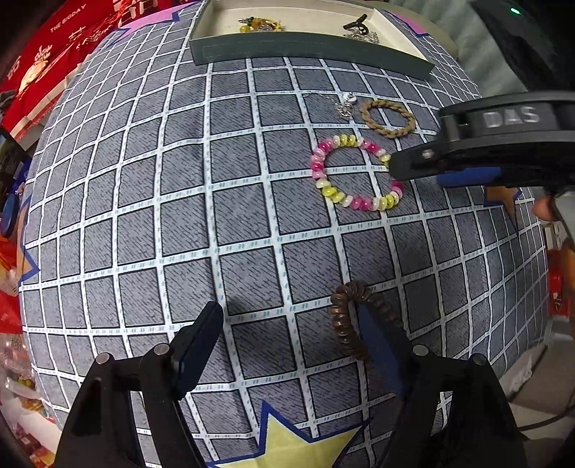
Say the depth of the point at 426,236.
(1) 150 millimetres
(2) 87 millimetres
1
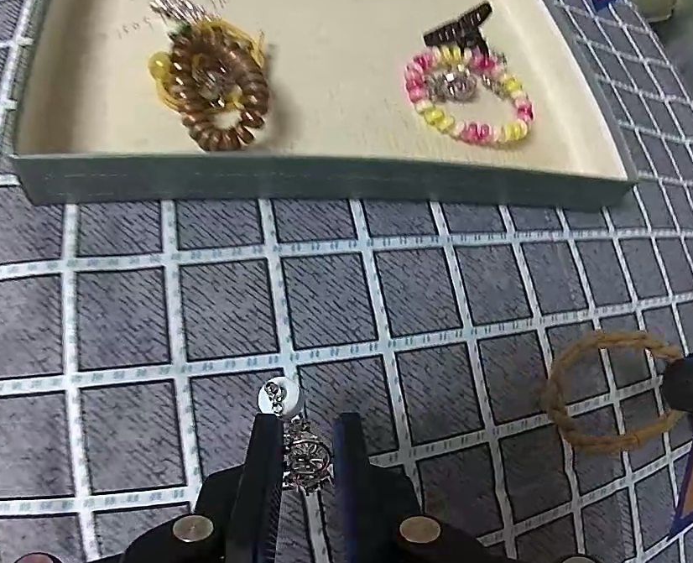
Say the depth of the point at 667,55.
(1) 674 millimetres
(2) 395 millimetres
2
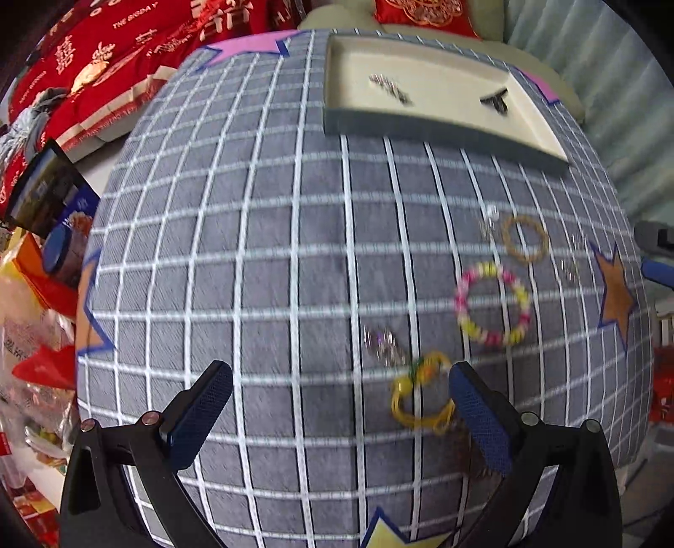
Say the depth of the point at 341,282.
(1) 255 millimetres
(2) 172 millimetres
2
